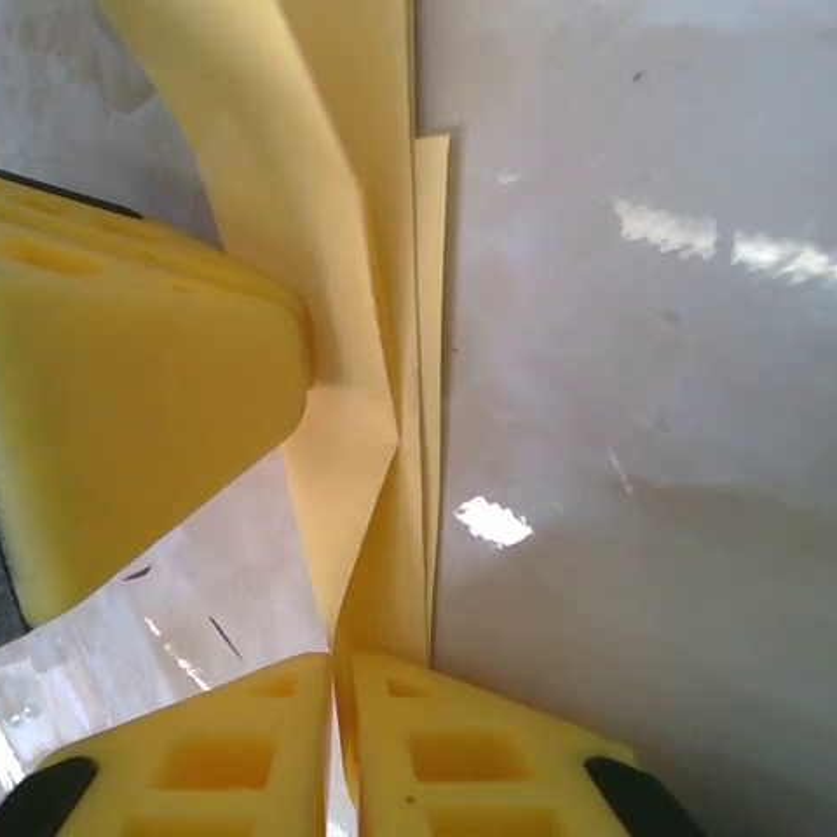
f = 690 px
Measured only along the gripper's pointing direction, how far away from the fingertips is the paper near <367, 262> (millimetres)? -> 11 mm
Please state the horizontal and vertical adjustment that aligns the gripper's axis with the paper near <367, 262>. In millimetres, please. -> right by 2 mm; up by 55 mm
